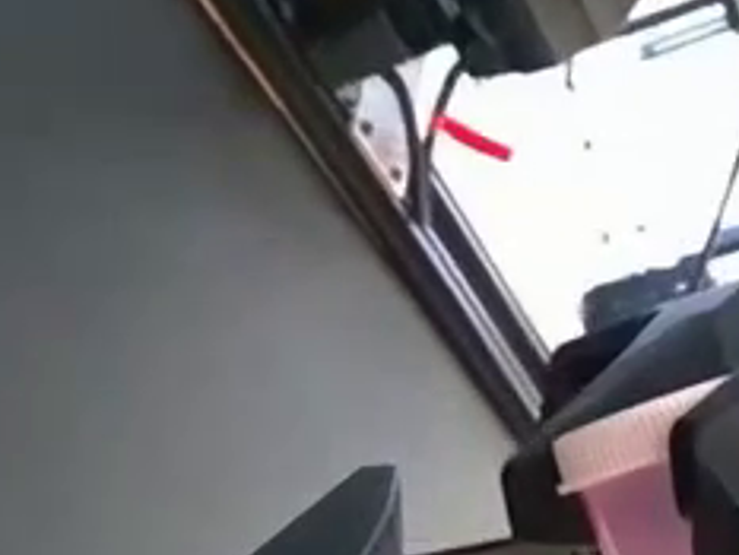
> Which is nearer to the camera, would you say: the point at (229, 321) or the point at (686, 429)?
the point at (686, 429)
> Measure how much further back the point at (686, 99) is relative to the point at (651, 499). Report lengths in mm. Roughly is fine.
~3574 millimeters
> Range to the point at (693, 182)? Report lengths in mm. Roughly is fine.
~3681 millimeters
